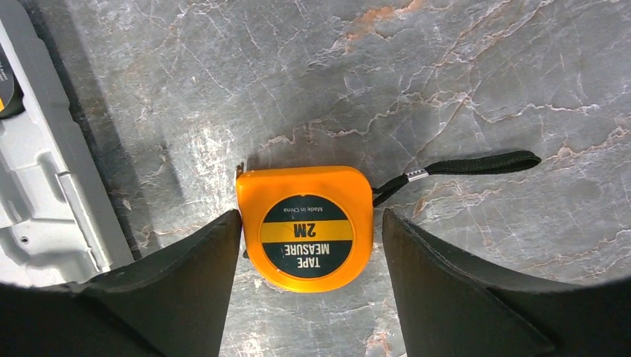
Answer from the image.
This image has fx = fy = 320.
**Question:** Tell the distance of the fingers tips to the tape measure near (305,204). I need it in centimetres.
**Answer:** approximately 1.2 cm

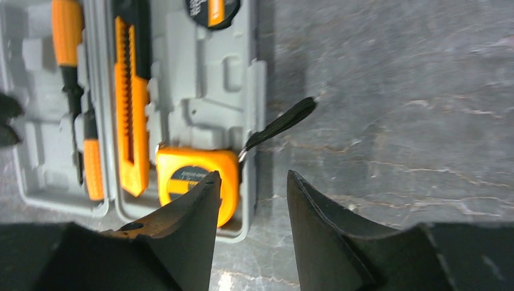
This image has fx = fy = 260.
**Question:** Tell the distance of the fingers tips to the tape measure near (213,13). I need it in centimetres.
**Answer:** approximately 11.3 cm

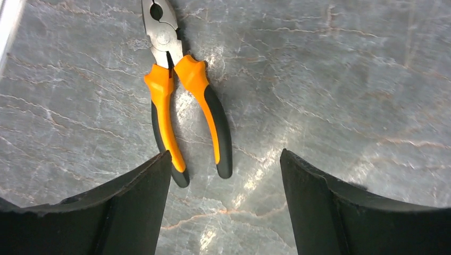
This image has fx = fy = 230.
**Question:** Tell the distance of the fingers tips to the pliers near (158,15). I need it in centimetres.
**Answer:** approximately 11.2 cm

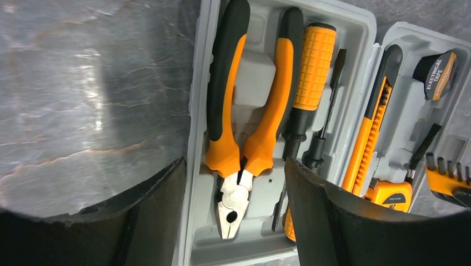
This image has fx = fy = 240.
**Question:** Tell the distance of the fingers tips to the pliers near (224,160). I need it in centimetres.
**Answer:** approximately 0.8 cm

